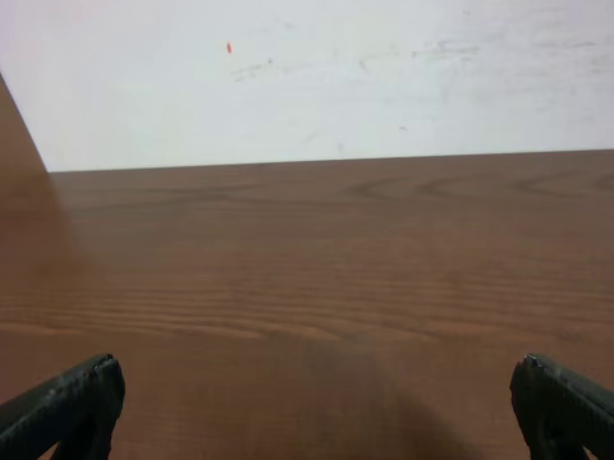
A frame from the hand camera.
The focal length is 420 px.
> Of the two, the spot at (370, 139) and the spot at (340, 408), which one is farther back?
spot at (370, 139)
